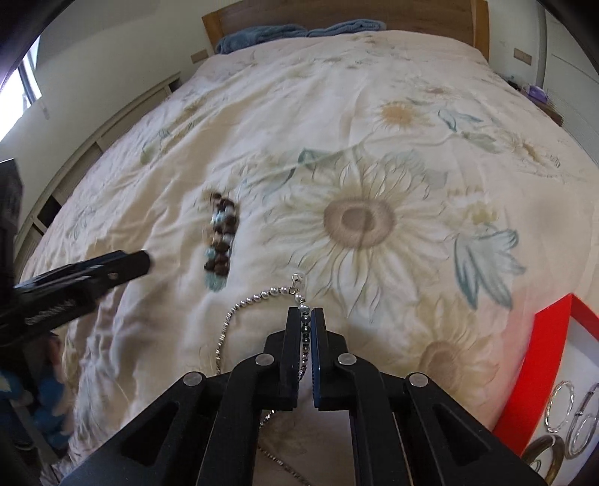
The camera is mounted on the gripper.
As for the spot at (470,200) and the spot at (468,121), the farther away is the spot at (468,121).
Comparing the spot at (301,178) with the spot at (182,323), the object at greater depth is the spot at (301,178).
The real-world distance between the spot at (182,323) and the spot at (279,387) is approximately 11.9 cm.
Straight-line distance, the spot at (423,401) to the spot at (388,122): 28.1 cm.
The depth of the spot at (279,387) is 7.0 cm.
Looking at the spot at (423,401) and the spot at (388,122), the camera sits closer to the spot at (423,401).
